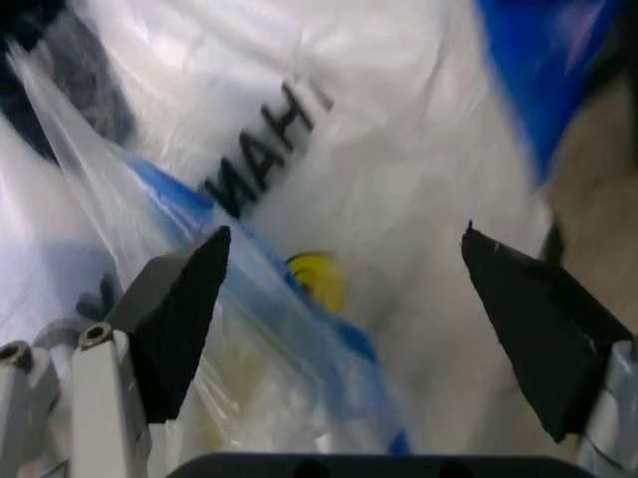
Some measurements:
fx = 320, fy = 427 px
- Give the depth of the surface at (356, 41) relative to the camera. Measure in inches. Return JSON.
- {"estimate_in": 8.7}
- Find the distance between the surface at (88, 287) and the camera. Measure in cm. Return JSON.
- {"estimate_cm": 16.9}
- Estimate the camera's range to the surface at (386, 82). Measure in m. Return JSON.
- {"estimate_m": 0.228}
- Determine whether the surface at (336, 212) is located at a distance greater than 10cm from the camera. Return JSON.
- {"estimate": true}
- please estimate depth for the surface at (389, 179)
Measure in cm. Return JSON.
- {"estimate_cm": 26.2}
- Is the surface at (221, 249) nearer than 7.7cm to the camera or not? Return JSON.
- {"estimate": false}
